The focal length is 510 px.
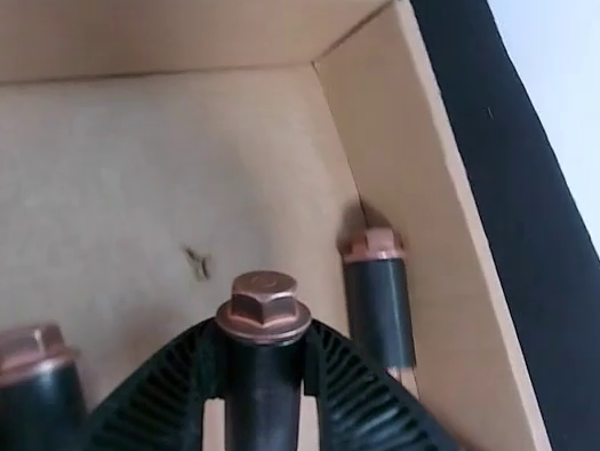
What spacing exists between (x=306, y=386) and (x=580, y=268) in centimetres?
19.0

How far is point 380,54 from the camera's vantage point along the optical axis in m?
0.164

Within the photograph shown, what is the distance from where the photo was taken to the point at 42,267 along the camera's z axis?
0.129m

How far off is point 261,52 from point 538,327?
166mm

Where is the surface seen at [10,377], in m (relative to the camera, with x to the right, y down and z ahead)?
(-0.059, 0.031, 0.106)

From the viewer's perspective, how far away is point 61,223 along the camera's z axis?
133mm

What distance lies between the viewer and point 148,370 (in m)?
0.102

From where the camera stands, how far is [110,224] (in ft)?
0.457

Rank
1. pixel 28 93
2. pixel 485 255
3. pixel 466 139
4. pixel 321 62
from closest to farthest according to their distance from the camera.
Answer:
pixel 28 93 → pixel 485 255 → pixel 321 62 → pixel 466 139

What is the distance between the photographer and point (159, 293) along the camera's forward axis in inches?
5.64

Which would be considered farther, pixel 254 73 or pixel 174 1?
pixel 254 73

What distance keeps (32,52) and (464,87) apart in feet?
0.552

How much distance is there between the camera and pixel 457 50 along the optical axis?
0.226m

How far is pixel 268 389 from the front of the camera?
112 mm

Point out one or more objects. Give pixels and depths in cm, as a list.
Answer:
- brown cardboard box [418,192]: 16.6 cm
- black cylindrical sleeve [262,393]: 11.2 cm
- copper hex-head bolt [262,306]: 11.0 cm

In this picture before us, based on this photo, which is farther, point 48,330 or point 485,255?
point 485,255

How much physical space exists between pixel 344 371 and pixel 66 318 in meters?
0.073

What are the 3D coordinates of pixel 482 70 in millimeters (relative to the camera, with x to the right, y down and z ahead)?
(82, -69, 233)
